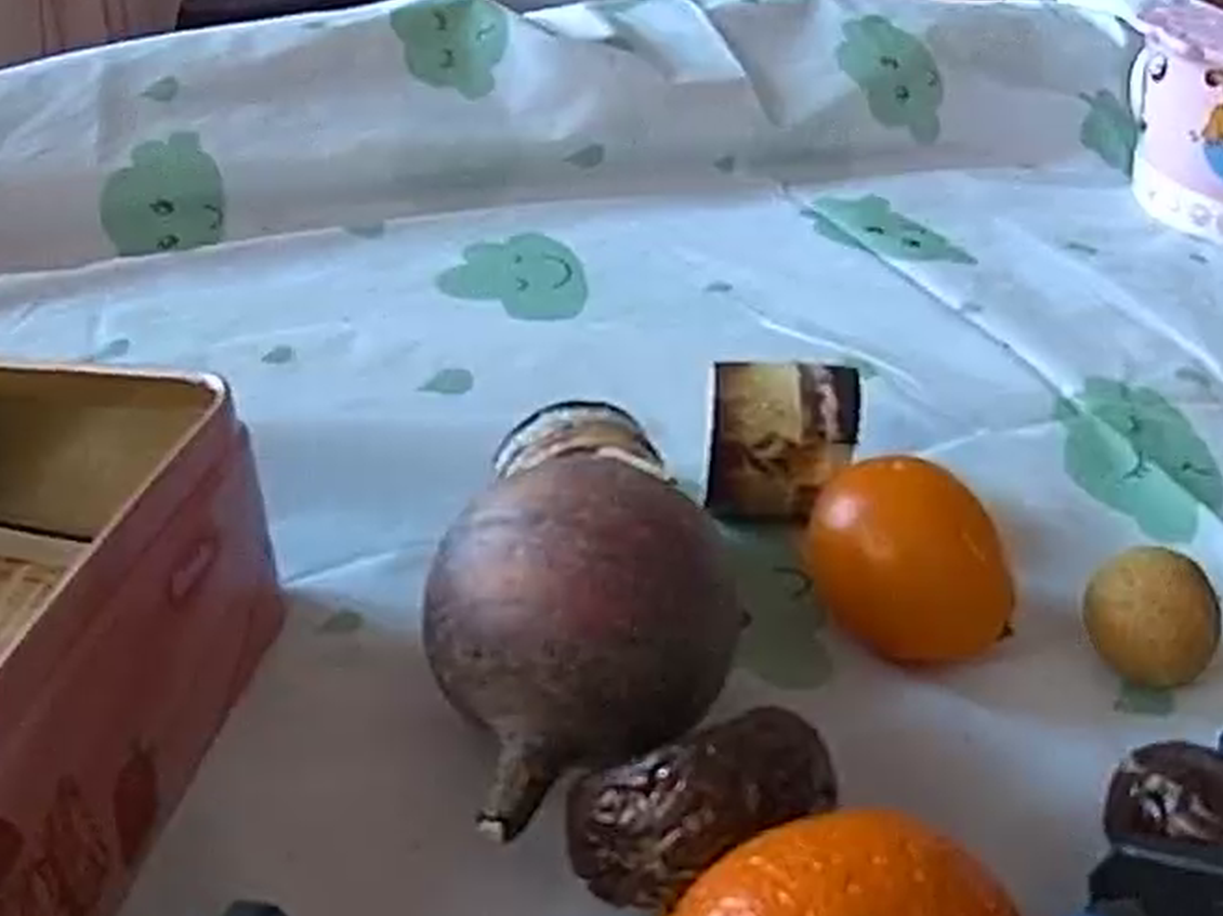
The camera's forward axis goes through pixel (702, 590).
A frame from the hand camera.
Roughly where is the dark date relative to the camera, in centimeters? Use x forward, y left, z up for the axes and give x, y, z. [14.0, -0.3, -2.3]
